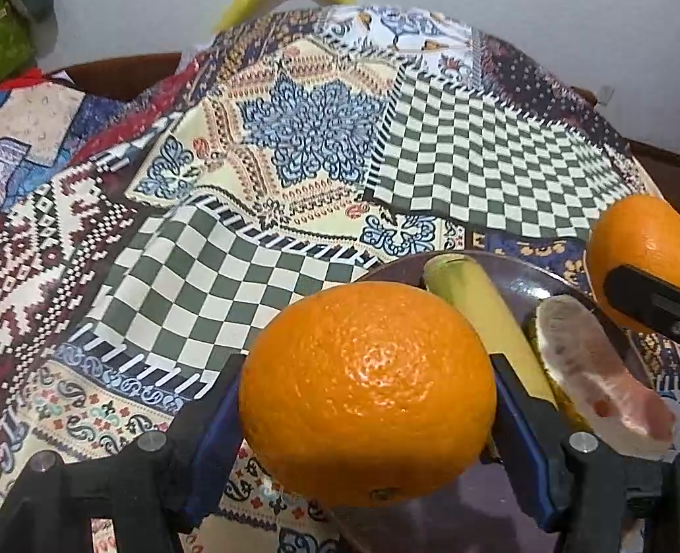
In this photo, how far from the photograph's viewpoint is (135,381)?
169 millimetres

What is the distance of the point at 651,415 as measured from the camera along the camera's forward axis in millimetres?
151

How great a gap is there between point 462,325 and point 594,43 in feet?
5.315

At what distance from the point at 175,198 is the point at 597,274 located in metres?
0.246

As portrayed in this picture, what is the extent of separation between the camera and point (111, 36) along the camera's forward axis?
3.479ft

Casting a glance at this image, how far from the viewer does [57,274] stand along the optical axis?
19.4 cm

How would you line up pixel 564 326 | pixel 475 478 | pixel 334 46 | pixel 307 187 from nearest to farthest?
1. pixel 475 478
2. pixel 564 326
3. pixel 307 187
4. pixel 334 46

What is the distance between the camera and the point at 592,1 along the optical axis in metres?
0.969

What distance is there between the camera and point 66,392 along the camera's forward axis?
14.7cm

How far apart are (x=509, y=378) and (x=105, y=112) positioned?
0.787 m

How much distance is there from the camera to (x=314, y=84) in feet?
1.129

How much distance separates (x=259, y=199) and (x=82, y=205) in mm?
124

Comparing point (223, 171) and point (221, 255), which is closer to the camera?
point (221, 255)

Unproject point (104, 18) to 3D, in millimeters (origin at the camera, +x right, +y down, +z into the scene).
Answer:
(-823, -850, 998)

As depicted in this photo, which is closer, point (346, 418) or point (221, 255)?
point (346, 418)

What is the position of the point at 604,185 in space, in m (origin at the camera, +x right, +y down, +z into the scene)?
(0.256, -0.087, 0.327)

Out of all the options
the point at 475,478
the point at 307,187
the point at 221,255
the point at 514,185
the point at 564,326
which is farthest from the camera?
the point at 514,185

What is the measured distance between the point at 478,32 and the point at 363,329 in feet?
1.760

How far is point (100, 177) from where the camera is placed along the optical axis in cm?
24.1

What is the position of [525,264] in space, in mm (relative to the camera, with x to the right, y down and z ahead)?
(114, -7, 232)

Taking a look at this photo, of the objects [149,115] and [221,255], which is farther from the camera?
[149,115]

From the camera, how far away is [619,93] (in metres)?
1.276
